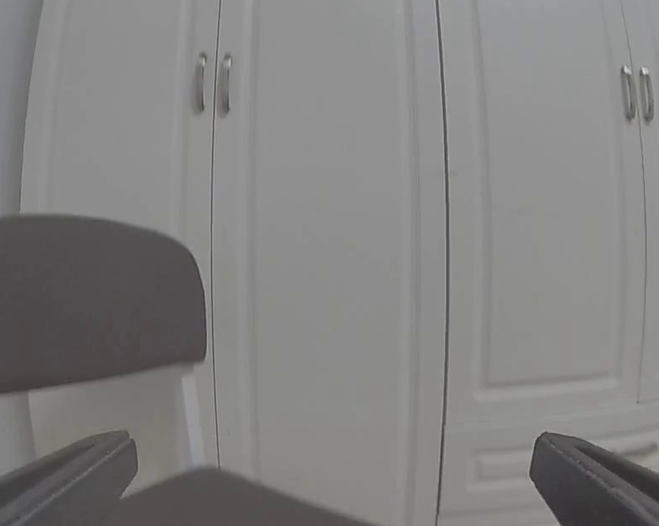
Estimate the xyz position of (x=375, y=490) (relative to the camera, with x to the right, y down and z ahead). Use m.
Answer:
(0.083, 0.414, 0.749)

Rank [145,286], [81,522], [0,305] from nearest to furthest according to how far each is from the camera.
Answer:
[81,522], [0,305], [145,286]

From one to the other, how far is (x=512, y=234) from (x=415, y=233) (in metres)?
0.172

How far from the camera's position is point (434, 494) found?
74.7cm

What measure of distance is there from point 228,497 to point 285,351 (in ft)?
0.872

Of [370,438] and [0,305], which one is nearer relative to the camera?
[0,305]

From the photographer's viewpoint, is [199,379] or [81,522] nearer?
[81,522]

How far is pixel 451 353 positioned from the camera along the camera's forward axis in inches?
28.82

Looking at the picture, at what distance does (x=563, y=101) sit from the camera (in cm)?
70.4

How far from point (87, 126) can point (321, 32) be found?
18.26 inches

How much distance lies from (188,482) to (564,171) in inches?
30.86

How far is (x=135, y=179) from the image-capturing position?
724 millimetres

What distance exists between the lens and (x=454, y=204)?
0.717 m

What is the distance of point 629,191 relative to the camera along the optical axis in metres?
0.711

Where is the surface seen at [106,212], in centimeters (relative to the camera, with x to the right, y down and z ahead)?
(-39.8, -8.5, 72.6)

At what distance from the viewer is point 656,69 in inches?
27.37

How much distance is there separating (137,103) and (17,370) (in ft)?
1.673

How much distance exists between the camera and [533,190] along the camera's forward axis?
0.714 metres

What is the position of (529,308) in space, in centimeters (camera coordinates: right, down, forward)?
(34.9, 8.2, 72.6)

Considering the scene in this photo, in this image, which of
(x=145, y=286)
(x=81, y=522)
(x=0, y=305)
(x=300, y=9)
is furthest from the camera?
(x=300, y=9)

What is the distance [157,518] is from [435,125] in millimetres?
710

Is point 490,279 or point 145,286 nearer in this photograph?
point 145,286

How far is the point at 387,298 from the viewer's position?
72.8 cm
